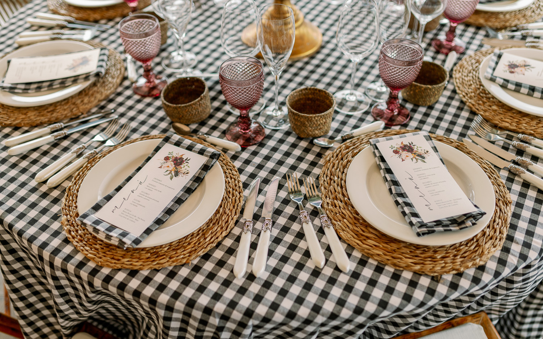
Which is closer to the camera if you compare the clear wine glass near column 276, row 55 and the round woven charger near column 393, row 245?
the round woven charger

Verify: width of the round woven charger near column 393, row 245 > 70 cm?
no

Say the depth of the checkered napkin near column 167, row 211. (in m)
approximately 0.882 m

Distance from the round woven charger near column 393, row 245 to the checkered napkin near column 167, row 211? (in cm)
approximately 36.7 cm

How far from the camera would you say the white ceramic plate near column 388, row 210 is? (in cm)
approximately 87.4 cm

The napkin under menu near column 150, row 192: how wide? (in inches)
approximately 3.8 in

